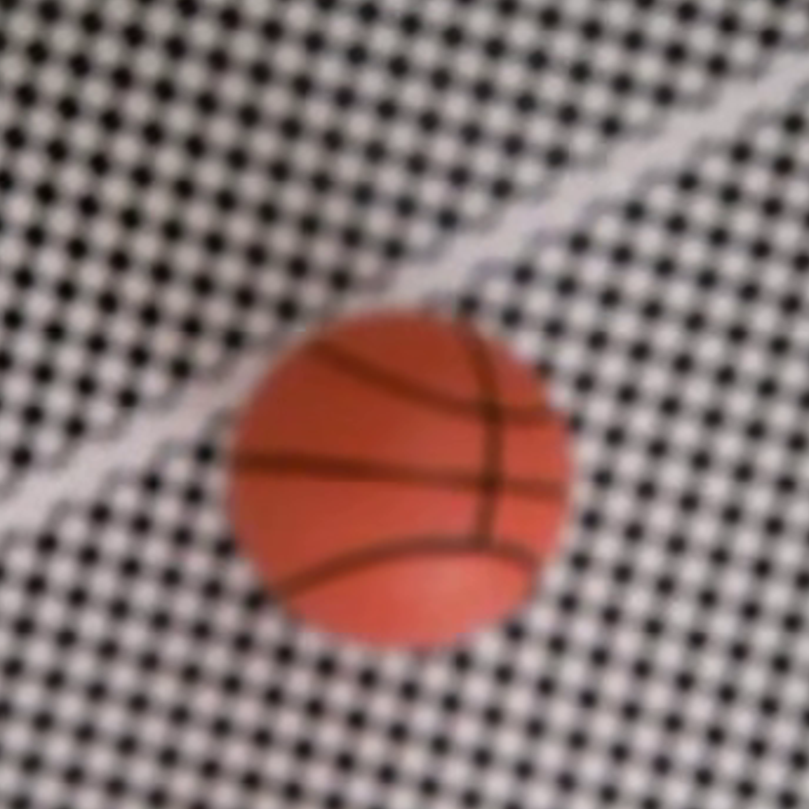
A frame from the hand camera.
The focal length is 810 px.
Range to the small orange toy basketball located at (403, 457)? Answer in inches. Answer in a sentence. The z-distance from the camera to the small orange toy basketball located at (403, 457) is 4.4 in.
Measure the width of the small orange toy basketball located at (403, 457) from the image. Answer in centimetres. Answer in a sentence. Measured across, the small orange toy basketball located at (403, 457) comes to 5.0 cm.
